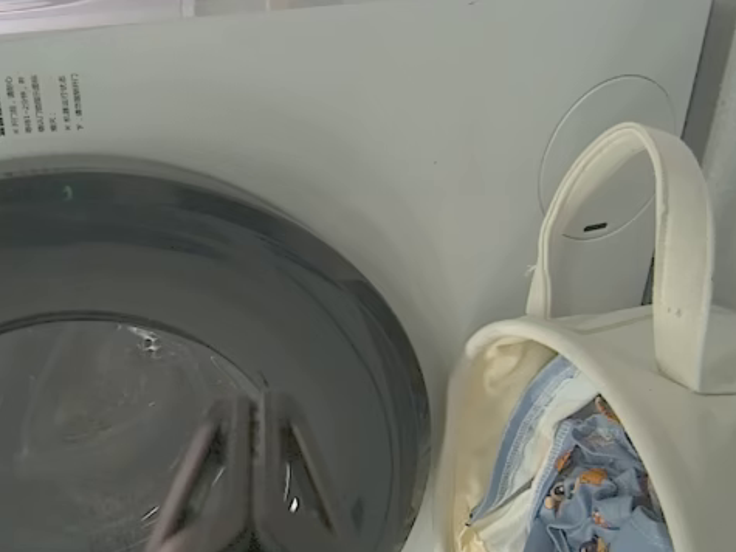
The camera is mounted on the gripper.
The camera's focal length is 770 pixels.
The z-distance from the camera to the point at (626, 461) is 478 mm.
The estimated distance from the point at (626, 461) to the point at (316, 349) is 197 mm.
The camera sees the point at (295, 155) at a depth of 448 mm.
The point at (591, 365) appears at a camera distance of 402 mm.
The camera is separated from the point at (324, 413) by 490 mm.
The z-distance from the camera to the point at (316, 349) is 468 mm.
The point at (598, 518) has a depth from the camera of 448 mm.
The point at (10, 152) is at a depth of 379 mm.
